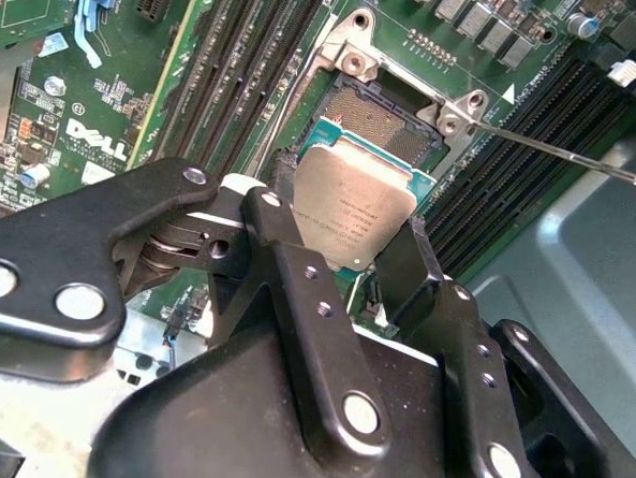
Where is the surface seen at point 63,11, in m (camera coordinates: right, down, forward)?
(-0.081, -0.072, 0.131)

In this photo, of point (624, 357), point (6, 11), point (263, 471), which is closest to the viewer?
point (263, 471)

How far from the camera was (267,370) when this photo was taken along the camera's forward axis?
0.068 metres

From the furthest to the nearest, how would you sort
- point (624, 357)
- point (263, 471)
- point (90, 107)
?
point (90, 107), point (624, 357), point (263, 471)

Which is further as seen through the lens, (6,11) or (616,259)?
(616,259)

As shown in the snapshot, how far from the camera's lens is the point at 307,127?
0.175 meters

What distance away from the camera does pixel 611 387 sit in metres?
0.142

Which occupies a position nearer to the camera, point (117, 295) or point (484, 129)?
point (117, 295)

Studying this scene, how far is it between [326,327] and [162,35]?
138 millimetres

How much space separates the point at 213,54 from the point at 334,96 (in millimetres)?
48

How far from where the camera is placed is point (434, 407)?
8.0 cm

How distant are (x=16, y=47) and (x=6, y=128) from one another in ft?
0.222

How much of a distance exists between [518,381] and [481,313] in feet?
0.354

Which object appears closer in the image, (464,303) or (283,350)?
(283,350)

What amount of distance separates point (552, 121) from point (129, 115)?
174 millimetres

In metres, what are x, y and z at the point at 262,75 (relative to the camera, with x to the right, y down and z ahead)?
(-0.022, -0.063, 0.163)

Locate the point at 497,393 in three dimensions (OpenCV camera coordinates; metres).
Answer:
(0.035, 0.030, 0.083)

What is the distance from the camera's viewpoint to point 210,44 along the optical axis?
0.155 m

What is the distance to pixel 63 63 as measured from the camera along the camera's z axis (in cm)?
16.2

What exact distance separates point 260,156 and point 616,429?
0.161m

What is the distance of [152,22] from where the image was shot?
0.144 m

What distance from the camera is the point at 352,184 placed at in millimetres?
140

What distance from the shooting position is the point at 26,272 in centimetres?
5.9
